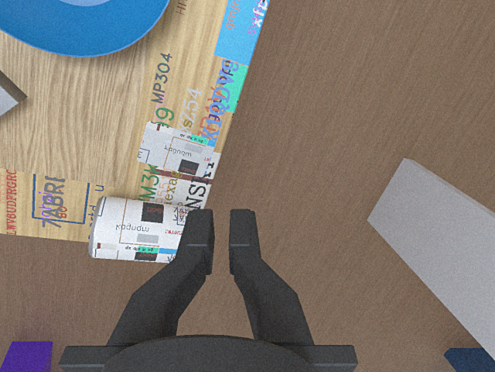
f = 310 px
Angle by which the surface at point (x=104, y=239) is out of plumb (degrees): 74
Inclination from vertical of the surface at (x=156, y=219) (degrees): 29
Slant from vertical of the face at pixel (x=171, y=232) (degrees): 51
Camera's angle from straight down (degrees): 33
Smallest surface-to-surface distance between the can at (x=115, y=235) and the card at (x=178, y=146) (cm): 4
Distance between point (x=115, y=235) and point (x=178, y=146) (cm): 13
